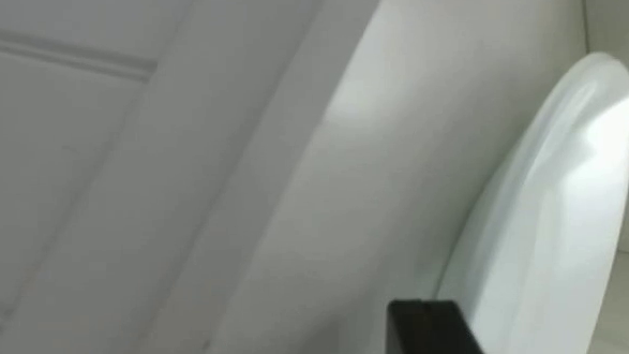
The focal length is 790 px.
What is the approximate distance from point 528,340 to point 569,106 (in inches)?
3.30

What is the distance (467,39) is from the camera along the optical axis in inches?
7.34

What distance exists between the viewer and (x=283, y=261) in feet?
0.458

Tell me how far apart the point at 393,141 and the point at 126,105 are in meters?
0.062

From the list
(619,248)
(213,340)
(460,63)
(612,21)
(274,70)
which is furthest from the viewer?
(619,248)

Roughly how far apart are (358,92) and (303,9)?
0.023m

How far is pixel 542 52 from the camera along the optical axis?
239 mm

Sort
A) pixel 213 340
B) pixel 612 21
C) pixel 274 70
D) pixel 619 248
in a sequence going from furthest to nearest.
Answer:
pixel 619 248
pixel 612 21
pixel 274 70
pixel 213 340

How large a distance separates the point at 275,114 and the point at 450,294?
76mm

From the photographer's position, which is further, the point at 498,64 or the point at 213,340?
the point at 498,64

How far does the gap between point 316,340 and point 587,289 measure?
0.172m

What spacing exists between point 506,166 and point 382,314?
2.17 inches

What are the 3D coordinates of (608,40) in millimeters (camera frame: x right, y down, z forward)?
(100, -46, 278)

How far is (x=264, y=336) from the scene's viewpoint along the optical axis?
0.140 m

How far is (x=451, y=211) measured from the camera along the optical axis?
0.200 m

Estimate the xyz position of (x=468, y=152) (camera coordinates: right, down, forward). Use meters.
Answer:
(0.039, -0.006, 0.202)

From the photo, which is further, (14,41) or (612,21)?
(612,21)

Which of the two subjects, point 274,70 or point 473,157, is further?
point 473,157

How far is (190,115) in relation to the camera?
0.161m

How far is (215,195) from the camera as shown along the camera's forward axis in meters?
0.146

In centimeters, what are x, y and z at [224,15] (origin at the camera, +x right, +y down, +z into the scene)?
(-1.9, -3.4, 17.3)

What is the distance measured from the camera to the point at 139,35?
7.53 inches

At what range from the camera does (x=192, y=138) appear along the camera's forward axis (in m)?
0.158
